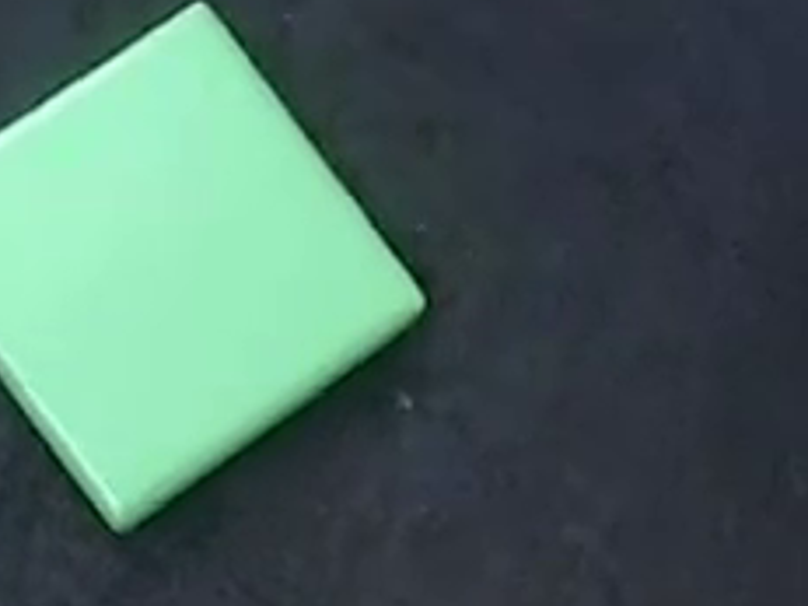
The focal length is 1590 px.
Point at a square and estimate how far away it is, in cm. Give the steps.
Location: (162, 260)
Edge pixels: (39, 102), (276, 424)
Size in pixels = sqrt((276 - 39)^2 + (424 - 102)^2) = 400 px
Actual size ≈ 3.6 cm
Depth = focal length * actual size / size in pixels = 1590 * 3.6 / 400 = 14.3 cm
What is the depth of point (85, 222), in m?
0.142
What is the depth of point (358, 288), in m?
0.144
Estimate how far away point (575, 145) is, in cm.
15.5
